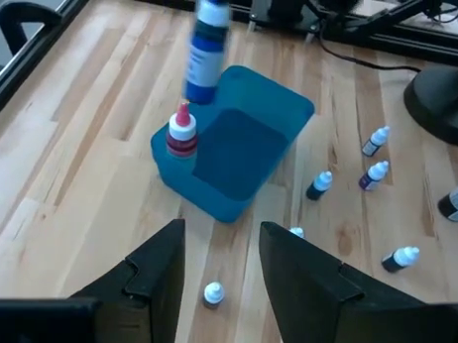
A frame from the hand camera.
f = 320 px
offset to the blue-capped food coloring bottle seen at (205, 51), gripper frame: 0.5 cm left, then 6.7 cm up, then 22.4 cm forward.
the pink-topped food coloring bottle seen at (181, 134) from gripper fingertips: 22.0 cm.
